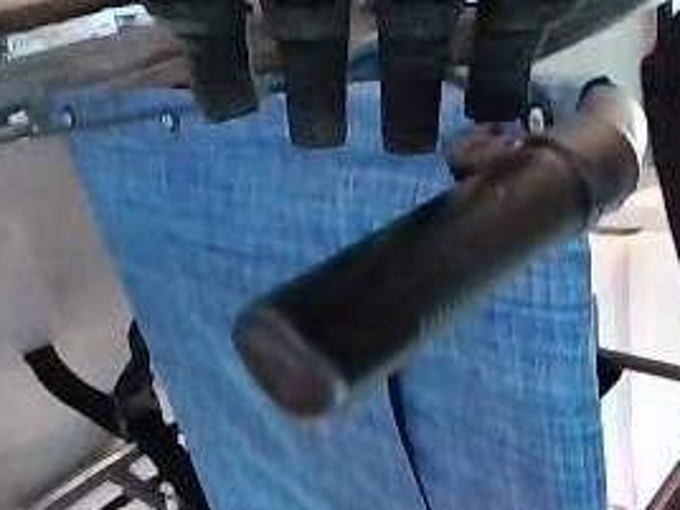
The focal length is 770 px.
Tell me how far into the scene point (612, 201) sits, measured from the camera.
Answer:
approximately 0.199 m
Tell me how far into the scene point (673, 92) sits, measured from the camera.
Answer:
approximately 0.072 m
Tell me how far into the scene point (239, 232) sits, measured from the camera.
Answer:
approximately 0.438 m
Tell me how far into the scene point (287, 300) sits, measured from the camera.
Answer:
approximately 0.152 m
